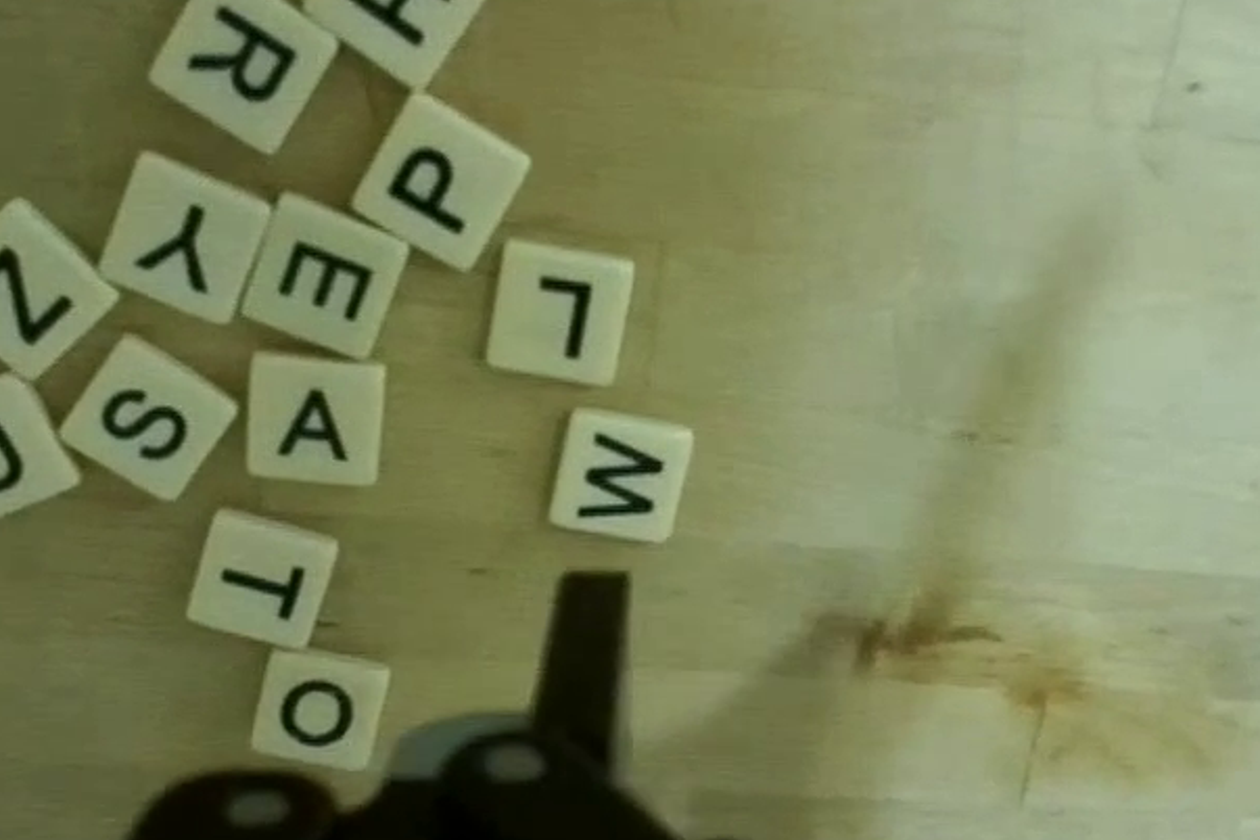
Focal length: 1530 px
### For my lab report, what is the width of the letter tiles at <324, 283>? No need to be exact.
2 centimeters

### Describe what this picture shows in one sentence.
Pale square tiles printed with black letters are scattered on a light wooden surface with a brown stain, with part of a dark gripper at the bottom edge.

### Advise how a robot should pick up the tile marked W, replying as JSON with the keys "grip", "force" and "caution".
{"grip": "pinch two opposite edges", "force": "light", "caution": "keep the fingertips low, as the tile is thin and could slip"}

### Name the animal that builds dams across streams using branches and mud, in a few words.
The beaver

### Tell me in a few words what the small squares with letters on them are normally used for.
Spelling words in a game

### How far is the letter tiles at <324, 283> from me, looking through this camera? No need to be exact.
21 centimeters

